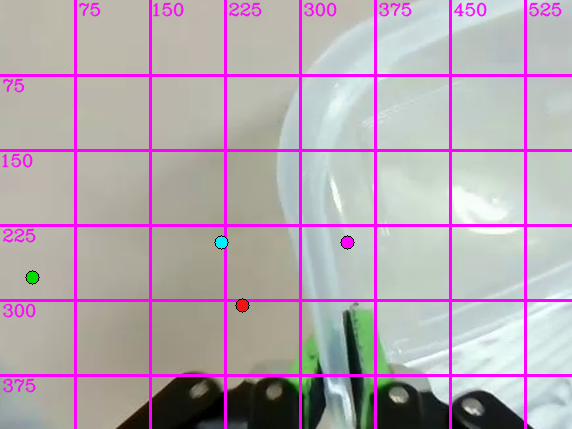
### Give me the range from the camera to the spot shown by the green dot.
34.6 centimetres

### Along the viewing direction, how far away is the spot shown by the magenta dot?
36.8 centimetres

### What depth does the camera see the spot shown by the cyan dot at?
36.0 centimetres

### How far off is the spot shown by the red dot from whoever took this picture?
36.9 centimetres

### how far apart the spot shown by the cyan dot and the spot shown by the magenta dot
9.6 centimetres

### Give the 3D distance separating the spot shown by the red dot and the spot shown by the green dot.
17.1 centimetres

